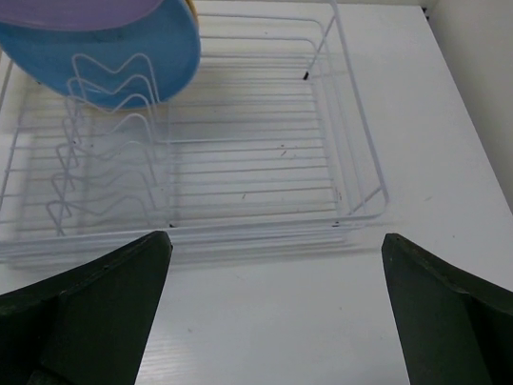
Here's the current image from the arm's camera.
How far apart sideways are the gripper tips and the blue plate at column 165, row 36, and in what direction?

left 12.9cm

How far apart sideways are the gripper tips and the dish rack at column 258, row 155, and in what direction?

left 3.5cm

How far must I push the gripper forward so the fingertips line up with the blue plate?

approx. 30.1cm

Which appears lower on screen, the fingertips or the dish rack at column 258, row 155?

the fingertips

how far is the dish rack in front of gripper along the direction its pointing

approx. 26.3cm

